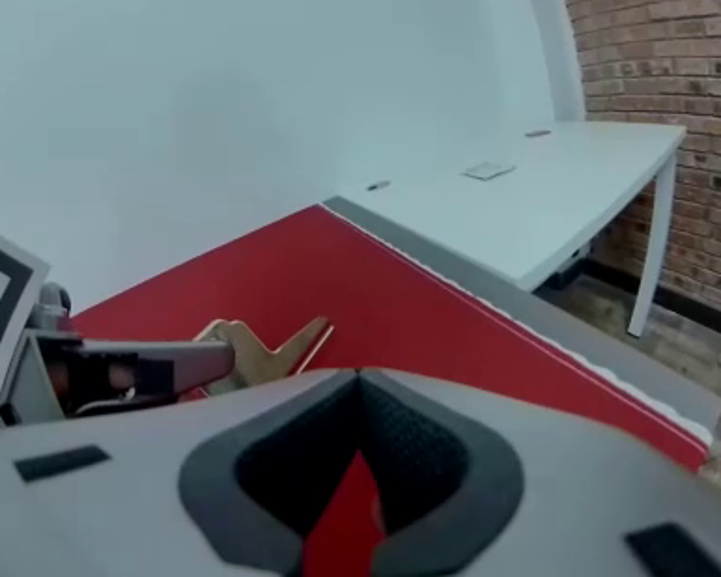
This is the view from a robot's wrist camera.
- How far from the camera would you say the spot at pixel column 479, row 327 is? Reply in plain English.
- Roughly 253 mm from the viewpoint.
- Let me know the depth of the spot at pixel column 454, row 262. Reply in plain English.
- Maybe 345 mm.
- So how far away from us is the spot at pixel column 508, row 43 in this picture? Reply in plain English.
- About 726 mm from the camera.
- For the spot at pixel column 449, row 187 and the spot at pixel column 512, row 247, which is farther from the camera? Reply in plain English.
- The spot at pixel column 449, row 187 is further away.
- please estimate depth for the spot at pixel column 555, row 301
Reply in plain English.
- The depth is 1260 mm.
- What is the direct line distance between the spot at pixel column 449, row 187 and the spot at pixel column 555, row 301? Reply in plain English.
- It comes to 1089 mm.
